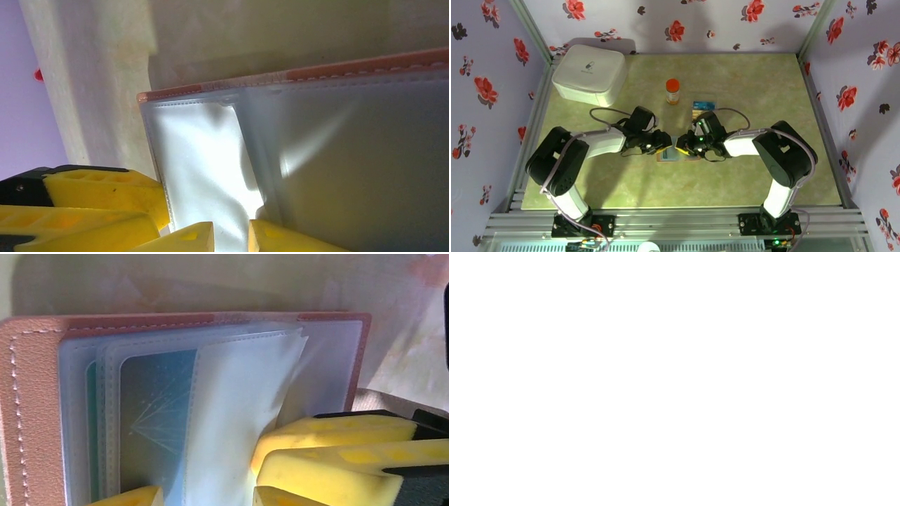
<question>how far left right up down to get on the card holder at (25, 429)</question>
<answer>1.6 inches to the left / 1.0 inches up.</answer>
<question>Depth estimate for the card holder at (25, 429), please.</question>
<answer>~3.0 inches.</answer>
